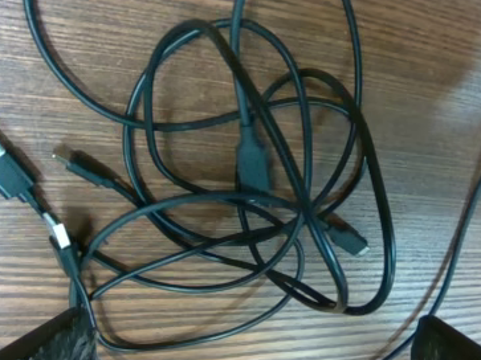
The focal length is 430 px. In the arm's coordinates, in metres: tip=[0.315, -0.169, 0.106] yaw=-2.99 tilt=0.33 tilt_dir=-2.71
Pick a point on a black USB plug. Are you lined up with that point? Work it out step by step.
Black USB plug: pixel (0, 167)
Spot straight below the gripper: (176, 166)
Gap right in the image: about -0.070 m
Gap up in the image: about 0.009 m
Image right, in the arm's axes = (cos(yaw), sin(yaw)) = (cos(-2.99), sin(-2.99)) = (-0.989, -0.151)
Image up, in the arm's axes = (-sin(yaw), cos(yaw)) = (0.151, -0.989)
Move = gap right * image right + gap up * image up = -0.070 * (-0.989, -0.151) + 0.009 * (0.151, -0.989) = (0.071, 0.002) m
Target = tip + move = (0.315, -0.169) + (0.071, 0.002) = (0.386, -0.167) m
Length of the move = sqrt(0.071^2 + 0.002^2) = 0.071 m
Lined up (within 0.02 m)? 0.071 >= 0.02, so no
